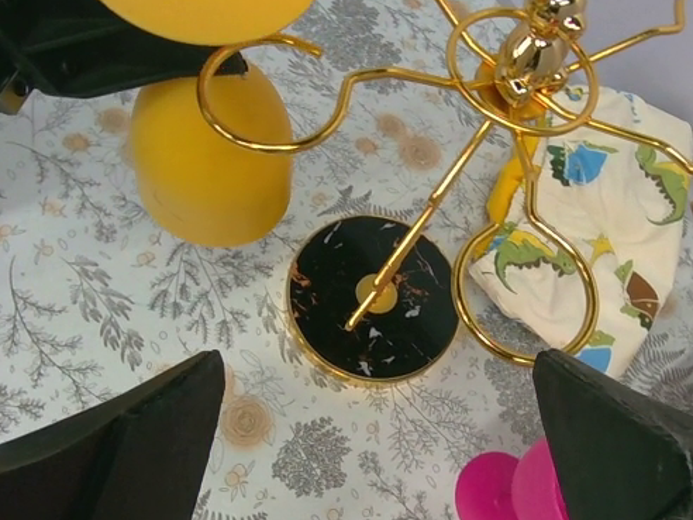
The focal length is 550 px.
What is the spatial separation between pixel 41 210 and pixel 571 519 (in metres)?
0.476

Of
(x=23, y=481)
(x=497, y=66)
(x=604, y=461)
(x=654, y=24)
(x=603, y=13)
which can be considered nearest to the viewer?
(x=23, y=481)

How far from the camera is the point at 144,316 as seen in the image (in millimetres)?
449

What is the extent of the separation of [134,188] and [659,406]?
18.70 inches

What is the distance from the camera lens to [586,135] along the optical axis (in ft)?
1.775

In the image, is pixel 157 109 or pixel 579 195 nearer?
pixel 157 109

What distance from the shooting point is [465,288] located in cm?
51.1

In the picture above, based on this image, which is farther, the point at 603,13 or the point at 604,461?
the point at 603,13

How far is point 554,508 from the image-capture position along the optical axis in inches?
11.07

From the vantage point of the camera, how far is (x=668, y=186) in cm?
53.8

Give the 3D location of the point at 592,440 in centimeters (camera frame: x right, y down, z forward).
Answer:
(4.9, 3.6, 10.4)

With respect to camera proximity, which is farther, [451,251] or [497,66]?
[451,251]

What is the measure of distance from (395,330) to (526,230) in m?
0.148

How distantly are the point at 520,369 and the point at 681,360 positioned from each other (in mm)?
178

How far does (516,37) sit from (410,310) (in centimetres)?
29.1

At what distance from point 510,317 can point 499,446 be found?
11.9 cm

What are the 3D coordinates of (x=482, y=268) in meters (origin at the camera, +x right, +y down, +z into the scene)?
(0.116, 0.007, 0.462)

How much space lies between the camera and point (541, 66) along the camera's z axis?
0.210m

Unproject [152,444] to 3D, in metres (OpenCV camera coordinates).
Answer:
(-0.036, 0.035, 0.104)

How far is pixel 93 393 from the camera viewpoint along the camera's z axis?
41.9cm

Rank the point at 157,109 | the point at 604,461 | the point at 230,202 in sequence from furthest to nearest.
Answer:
the point at 230,202 → the point at 157,109 → the point at 604,461

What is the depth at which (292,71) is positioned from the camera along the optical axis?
1.907 ft

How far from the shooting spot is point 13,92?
0.722 ft
